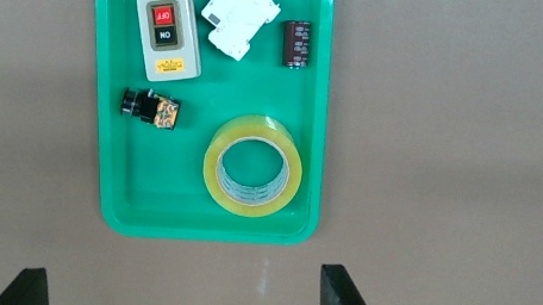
> How far do I shift left or right to line up with the yellow tape roll? A rough figure will do.
0.07 m to the right.
> Report the distance the green tray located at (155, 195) lies ahead of the fingertips along the gripper's heading. A rough figure will do.
Approx. 0.41 m.
> What forward distance along the gripper's pointing direction separates the fingertips from the yellow tape roll? A rough figure will do.
Approx. 0.36 m.
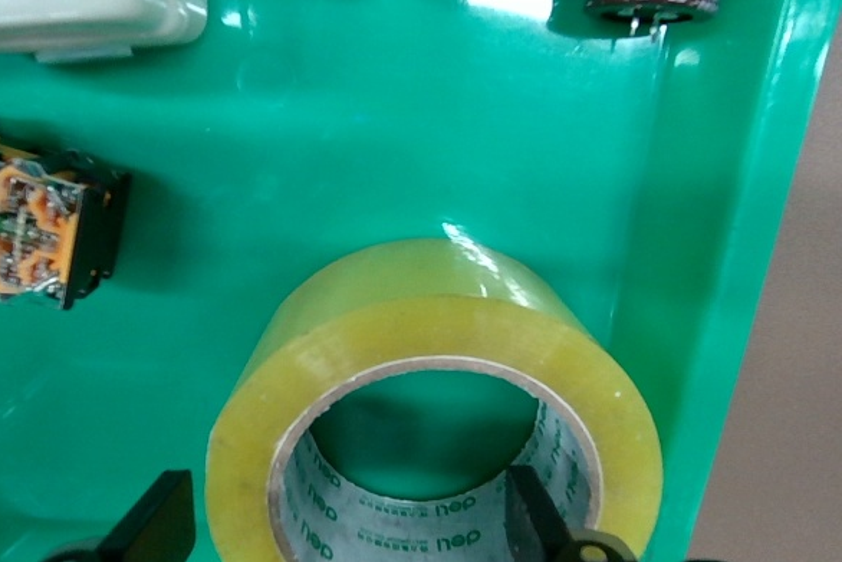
> How far do I shift left or right to line up with the yellow tape roll? A rough figure will do.
0.01 m to the left.
